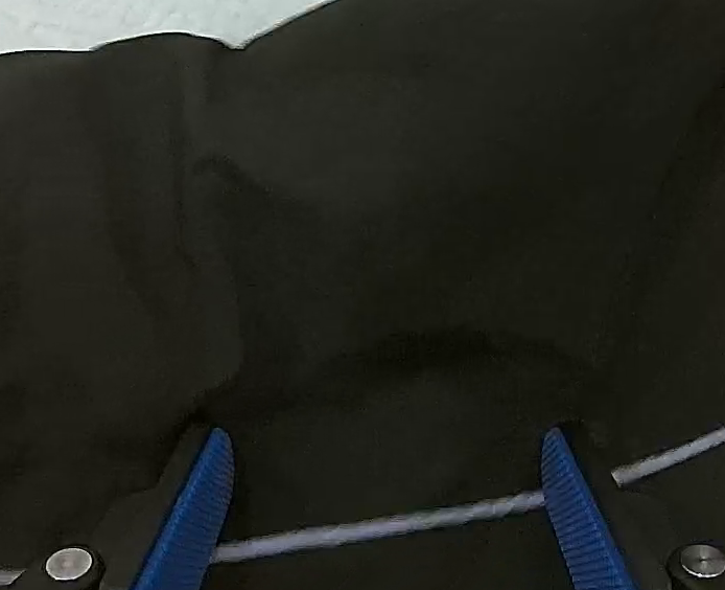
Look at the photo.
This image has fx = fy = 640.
- Estimate the distance from the camera to the spot at (99, 587). Tell me briefly.
- Estimated at 7.4 cm.
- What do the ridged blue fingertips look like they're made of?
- They look like they're made of rubber or a soft plastic.
- Camera-to-spot at (617, 453) range? Tell me briefly.
- Somewhere near 11.6 cm.
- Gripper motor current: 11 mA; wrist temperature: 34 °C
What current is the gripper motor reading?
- 11 mA
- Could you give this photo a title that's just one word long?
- Fabric
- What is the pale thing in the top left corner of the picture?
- It's a whitish surface, showing past the edge of the dark material.
- Between the spot at (563, 430) and the spot at (452, 201), what's the distance? Tell me briefly.
- Close to 5.0 cm.
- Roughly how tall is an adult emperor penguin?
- An adult emperor penguin stands a little over a metre tall.
